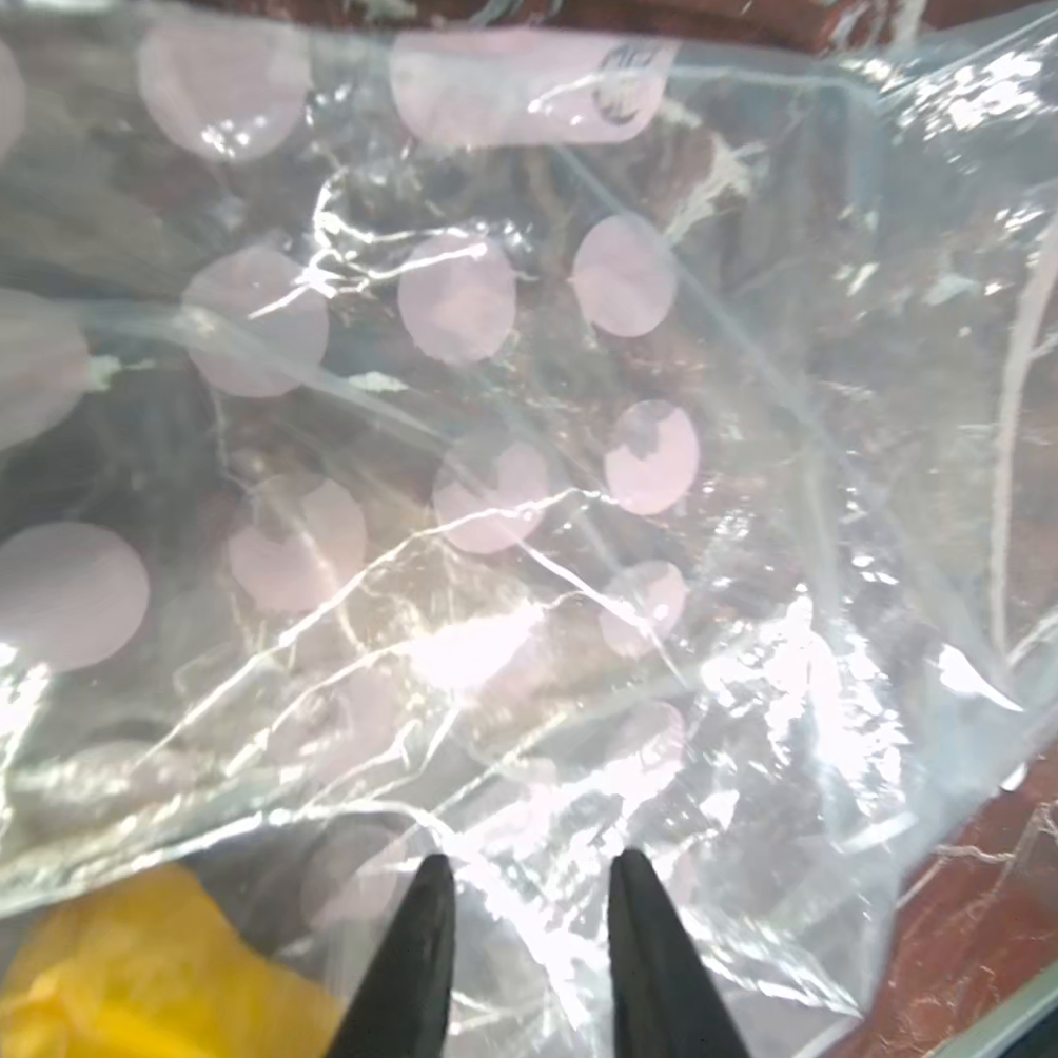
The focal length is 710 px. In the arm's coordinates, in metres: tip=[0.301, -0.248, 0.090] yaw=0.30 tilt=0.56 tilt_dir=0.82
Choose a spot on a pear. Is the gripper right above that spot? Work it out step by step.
Pear: at (135, 999)
Going straight down, the gripper lands at: (379, 659)
Gap right in the picture ≈ -0.053 m
Gap up in the picture ≈ -0.041 m
Picture right, in the arm's axes = (cos(yaw), sin(yaw)) = (cos(0.30), sin(0.30)) = (0.955, 0.296)
Picture up, in the arm's axes = (-sin(yaw), cos(yaw)) = (-0.296, 0.955)
Move = gap right × picture right + gap up × picture up = -0.053 × (0.955, 0.296) + (-0.041) × (-0.296, 0.955) = (-0.038, -0.055) m
Goal = tip + move = (0.301, -0.248) + (-0.038, -0.055) = (0.263, -0.303) m
Length of the move = √((-0.038)² + (-0.055)²) = 0.067 m
Lined up (within 0.02 m)? 0.067 ≥ 0.02, so no
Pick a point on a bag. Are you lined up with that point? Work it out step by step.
Bag: at (507, 396)
Going straight down, the gripper lands at: (379, 659)
Gap right in the picture ≈ 0.031 m
Gap up in the picture ≈ 0.053 m
Picture right, in the arm's axes = (cos(yaw), sin(yaw)) = (cos(0.30), sin(0.30)) = (0.955, 0.296)
Picture up, in the arm's axes = (-sin(yaw), cos(yaw)) = (-0.296, 0.955)
Move = gap right × picture right + gap up × picture up = 0.031 × (0.955, 0.296) + 0.053 × (-0.296, 0.955) = (0.014, 0.060) m
Goal = tip + move = (0.301, -0.248) + (0.014, 0.060) = (0.315, -0.188) m
Length of the move = √(0.014² + 0.060²) = 0.062 m
Lined up (within 0.02 m)? 0.062 ≥ 0.02, so no
